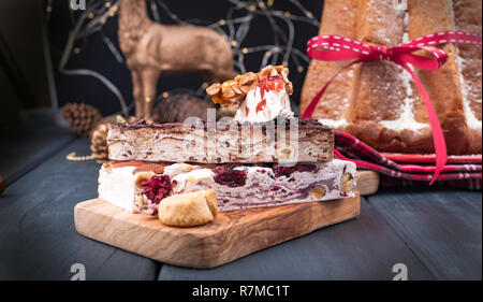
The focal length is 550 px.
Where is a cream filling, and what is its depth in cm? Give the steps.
Location: (265, 111)
Edge pixels: (236, 111), (289, 102)
Apparent size = √((289 − 236)² + (111 − 102)²) = 54 px
Actual size ≈ 3.5 cm
Distance = focal length × actual size / apparent size = 550 × 3.5 / 54 = 35.6 cm
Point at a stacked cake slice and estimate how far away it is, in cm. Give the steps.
Location: (228, 155)
Edge pixels: (101, 168), (352, 163)
Apparent size = √((352 − 101)² + (168 − 163)²) = 251 px
Actual size ≈ 16.0 cm
Distance = focal length × actual size / apparent size = 550 × 16.0 / 251 = 35.1 cm
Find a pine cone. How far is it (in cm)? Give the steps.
Location: (81, 117)
Edge pixels: (60, 110), (96, 123)
Apparent size = √((96 − 60)² + (123 − 110)²) = 38 px
Actual size ≈ 4.5 cm
Distance = focal length × actual size / apparent size = 550 × 4.5 / 38 = 65.1 cm
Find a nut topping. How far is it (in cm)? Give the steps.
Location: (246, 85)
Edge pixels: (208, 95), (288, 72)
Apparent size = √((288 − 208)² + (95 − 72)²) = 83 px
Actual size ≈ 5.6 cm
Distance = focal length × actual size / apparent size = 550 × 5.6 / 83 = 37.1 cm
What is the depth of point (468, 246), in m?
0.240
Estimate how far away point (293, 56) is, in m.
0.616
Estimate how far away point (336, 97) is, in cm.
47.0
